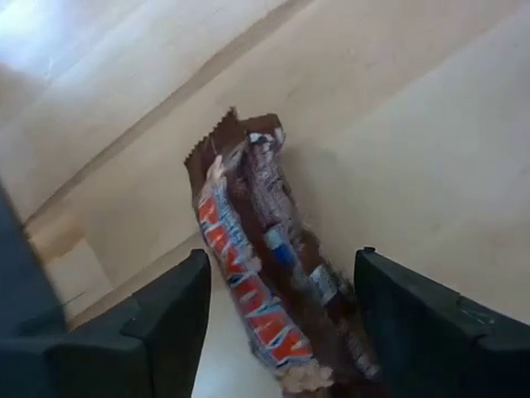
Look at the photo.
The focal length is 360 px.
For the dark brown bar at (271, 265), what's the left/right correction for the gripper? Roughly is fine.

5 mm to the left, roughly.

